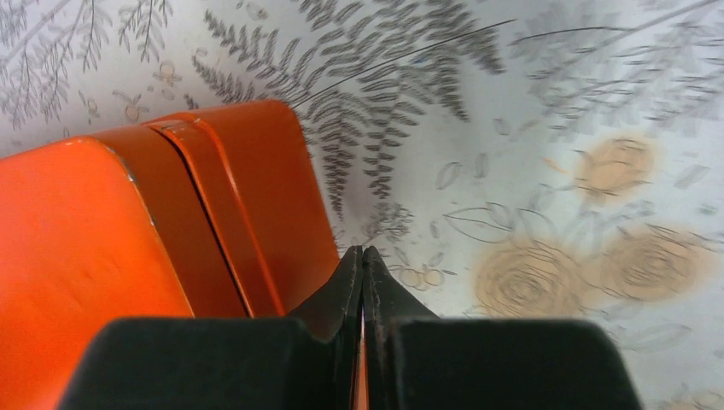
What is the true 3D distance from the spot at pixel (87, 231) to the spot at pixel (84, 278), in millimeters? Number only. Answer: 18
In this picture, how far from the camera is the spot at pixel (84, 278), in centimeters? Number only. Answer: 10.9
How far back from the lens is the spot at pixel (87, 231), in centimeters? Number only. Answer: 10.1
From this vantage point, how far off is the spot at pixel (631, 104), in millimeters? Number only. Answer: 116
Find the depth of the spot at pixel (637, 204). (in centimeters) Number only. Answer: 12.5
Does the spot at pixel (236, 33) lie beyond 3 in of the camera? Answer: Yes
